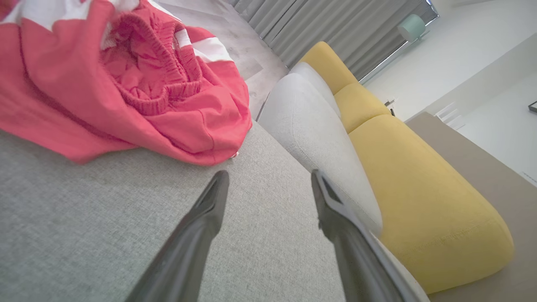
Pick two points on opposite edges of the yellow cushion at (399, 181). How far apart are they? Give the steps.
True span ≈ 112.8 cm
Edge pixels: (354, 130), (483, 277)
Apparent span = √((483 − 354)² + (277 − 130)²) = 196 px
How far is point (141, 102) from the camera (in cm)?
15.3
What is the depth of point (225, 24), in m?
2.188
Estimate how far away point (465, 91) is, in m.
1.557
